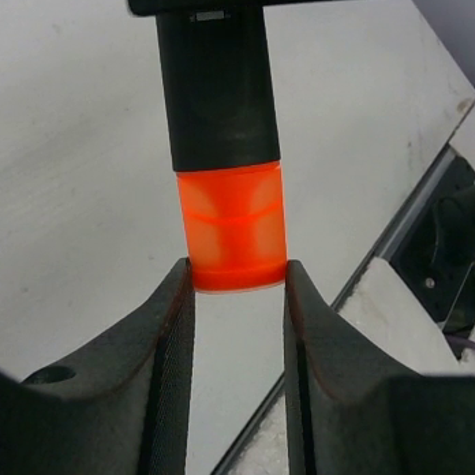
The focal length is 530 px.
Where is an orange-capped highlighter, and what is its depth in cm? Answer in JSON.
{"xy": [232, 206], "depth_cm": 13.1}
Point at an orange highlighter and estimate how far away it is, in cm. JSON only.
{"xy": [213, 52], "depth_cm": 12.4}
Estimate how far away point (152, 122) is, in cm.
36.0
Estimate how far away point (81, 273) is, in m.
0.29
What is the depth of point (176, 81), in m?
0.13
